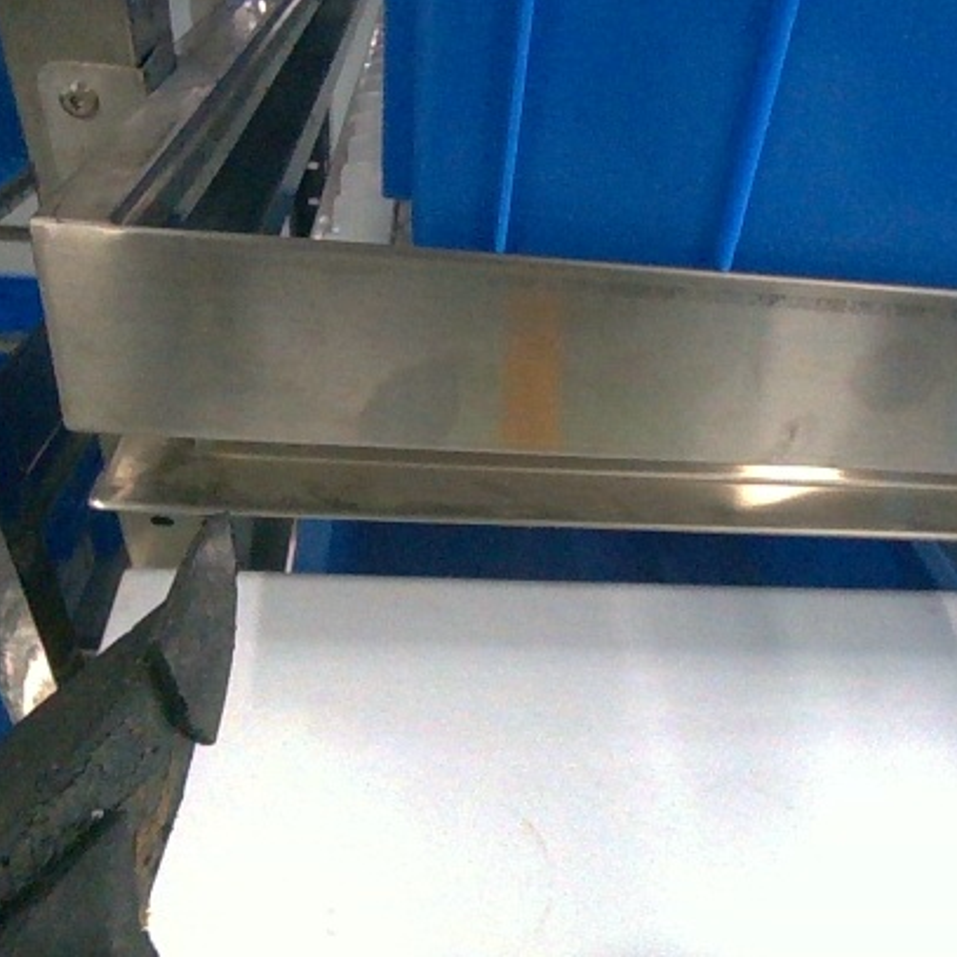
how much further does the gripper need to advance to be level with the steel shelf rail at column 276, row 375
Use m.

0.17 m

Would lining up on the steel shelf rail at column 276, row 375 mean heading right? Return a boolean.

false

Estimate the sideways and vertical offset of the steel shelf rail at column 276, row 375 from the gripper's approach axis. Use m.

0.08 m left; 0.06 m down

